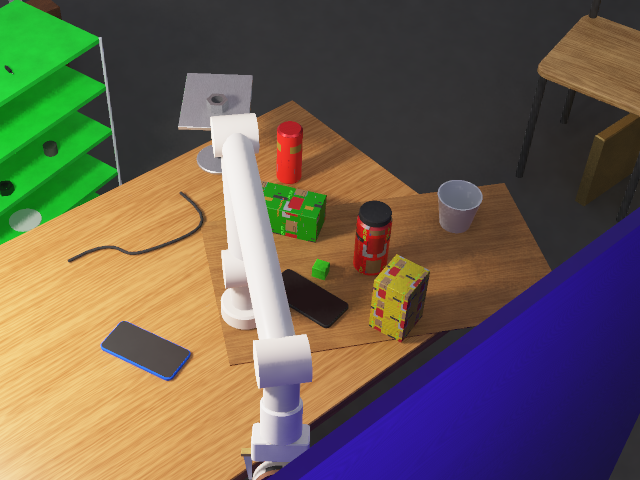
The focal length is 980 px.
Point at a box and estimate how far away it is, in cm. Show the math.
Location: (398, 298)
Opposite edges: (381, 331), (415, 263)
Size in the image = sqrt((415 - 381)^2 + (331 - 263)^2) = 76 px
Physical size ≈ 14.5 cm
Distance from the camera = focal length * physical size / size in the image = 980 * 14.5 / 76 = 187.0 cm
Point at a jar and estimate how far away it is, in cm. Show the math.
Location: (372, 237)
Opposite edges: (355, 236), (389, 240)
Size in the image = sqrt((389 - 355)^2 + (240 - 236)^2) = 34 px
Physical size ≈ 6.4 cm
Distance from the camera = focal length * physical size / size in the image = 980 * 6.4 / 34 = 184.5 cm
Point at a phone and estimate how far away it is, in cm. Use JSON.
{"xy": [145, 350], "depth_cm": 175.1}
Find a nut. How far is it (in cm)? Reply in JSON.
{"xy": [217, 103], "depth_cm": 197.6}
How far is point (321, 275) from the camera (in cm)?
188.6
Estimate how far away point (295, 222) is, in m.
1.940
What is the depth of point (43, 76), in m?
2.480
